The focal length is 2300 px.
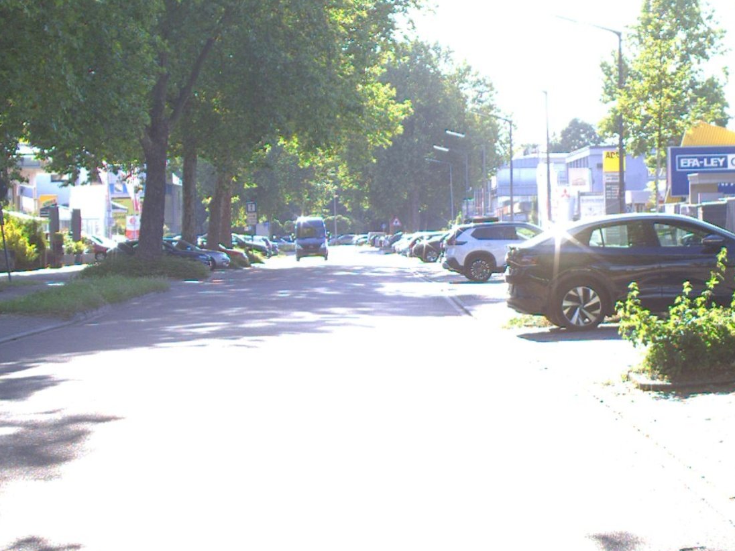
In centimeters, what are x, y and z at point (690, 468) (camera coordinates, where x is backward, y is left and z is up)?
(-1414, -199, -118)

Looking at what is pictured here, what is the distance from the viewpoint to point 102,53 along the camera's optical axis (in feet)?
197

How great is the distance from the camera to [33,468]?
14.2 meters

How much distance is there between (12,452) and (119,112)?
4893cm

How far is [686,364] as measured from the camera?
20.2 m

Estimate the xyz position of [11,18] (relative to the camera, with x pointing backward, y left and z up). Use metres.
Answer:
(-51.10, 7.92, 5.68)

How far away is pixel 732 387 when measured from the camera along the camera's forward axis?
766 inches

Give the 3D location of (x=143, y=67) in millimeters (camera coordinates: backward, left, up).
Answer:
(-63764, 6202, 5741)

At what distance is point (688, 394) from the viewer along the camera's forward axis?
19.4 metres

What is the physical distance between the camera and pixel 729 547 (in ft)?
34.7

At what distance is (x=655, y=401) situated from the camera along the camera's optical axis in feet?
62.7

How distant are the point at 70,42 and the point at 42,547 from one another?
44.7m

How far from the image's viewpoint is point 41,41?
5469 cm

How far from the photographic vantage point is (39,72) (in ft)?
177
